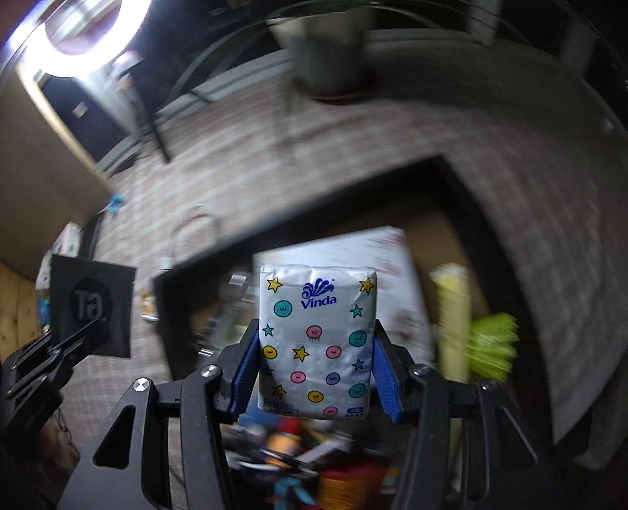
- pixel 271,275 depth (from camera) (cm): 10.2
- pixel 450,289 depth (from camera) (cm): 17.0
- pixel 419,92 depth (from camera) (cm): 29.4
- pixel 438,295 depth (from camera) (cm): 21.0
